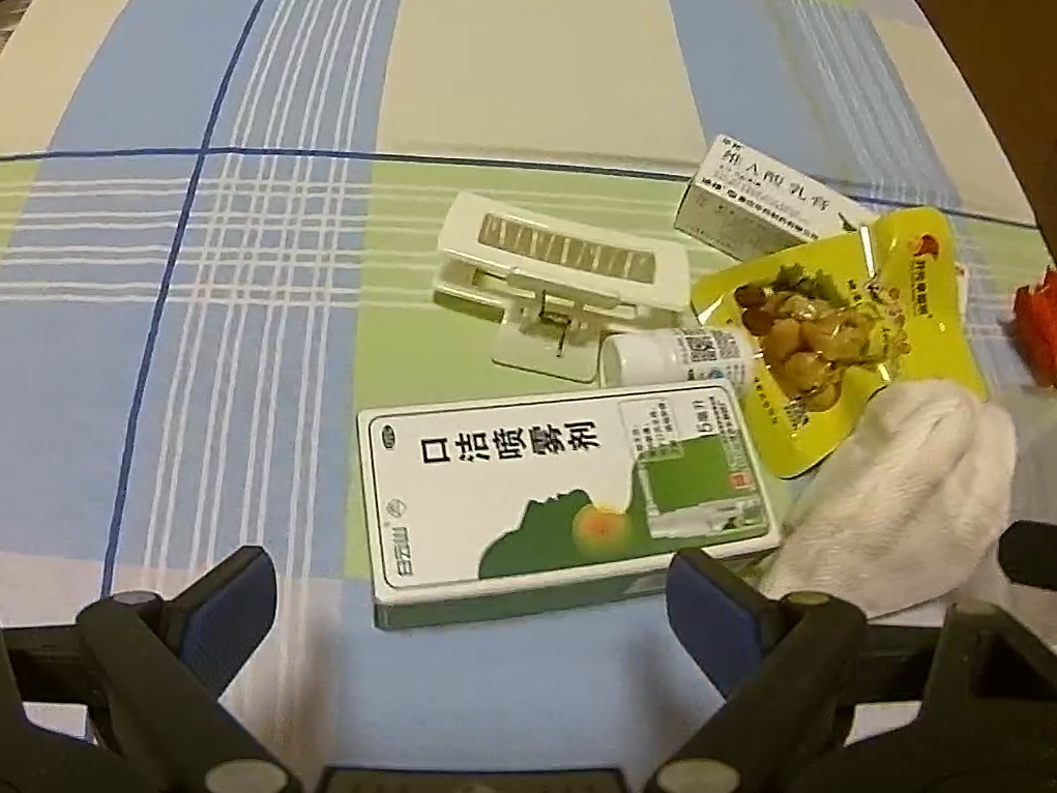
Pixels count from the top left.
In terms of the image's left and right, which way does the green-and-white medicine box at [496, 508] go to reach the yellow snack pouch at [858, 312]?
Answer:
right
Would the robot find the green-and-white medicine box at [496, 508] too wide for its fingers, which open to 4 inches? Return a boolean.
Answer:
false
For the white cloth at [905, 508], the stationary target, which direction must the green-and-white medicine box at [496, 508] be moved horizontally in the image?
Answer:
right
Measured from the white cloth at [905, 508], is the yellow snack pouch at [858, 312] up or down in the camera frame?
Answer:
up
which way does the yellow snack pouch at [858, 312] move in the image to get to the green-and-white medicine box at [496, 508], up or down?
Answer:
down
